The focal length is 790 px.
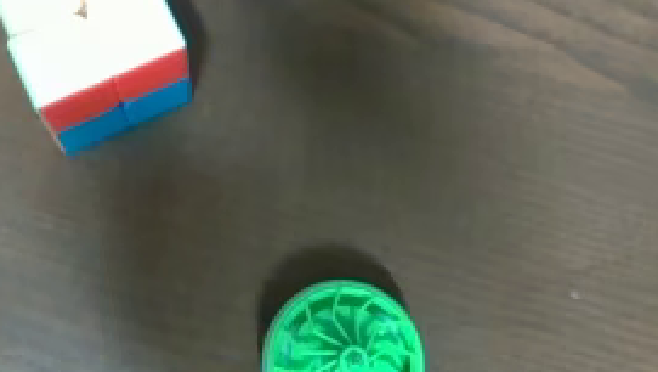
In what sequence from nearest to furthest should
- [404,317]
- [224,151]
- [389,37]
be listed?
[404,317], [224,151], [389,37]

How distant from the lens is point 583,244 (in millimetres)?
301

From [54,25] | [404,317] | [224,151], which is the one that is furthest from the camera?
[224,151]

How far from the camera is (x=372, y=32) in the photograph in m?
0.307

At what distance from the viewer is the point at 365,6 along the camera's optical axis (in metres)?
0.309

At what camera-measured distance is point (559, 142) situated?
30.9cm

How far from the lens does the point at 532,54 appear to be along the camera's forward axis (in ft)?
1.039

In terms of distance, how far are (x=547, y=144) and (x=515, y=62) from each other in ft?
0.114

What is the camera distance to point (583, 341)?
0.957ft

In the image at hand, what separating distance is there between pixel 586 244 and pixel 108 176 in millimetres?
177

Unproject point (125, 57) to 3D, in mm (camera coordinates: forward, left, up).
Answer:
(231, 61, 39)

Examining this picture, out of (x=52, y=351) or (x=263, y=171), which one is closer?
(x=52, y=351)

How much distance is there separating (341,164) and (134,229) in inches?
3.08

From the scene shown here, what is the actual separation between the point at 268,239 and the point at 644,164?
14.9 centimetres

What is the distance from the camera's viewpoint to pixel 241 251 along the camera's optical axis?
10.88 inches

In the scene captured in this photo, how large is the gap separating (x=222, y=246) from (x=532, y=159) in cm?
12.2

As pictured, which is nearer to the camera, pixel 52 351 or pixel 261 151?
pixel 52 351

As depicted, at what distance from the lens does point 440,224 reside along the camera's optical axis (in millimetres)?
293

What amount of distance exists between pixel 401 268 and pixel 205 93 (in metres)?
0.095

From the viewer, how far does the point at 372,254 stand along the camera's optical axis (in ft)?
0.935

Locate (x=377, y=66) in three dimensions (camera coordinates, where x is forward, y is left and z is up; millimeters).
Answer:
(304, -18, 46)

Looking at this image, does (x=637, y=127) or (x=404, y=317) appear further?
(x=637, y=127)

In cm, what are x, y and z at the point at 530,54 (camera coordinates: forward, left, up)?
(31.7, -7.8, 5.2)
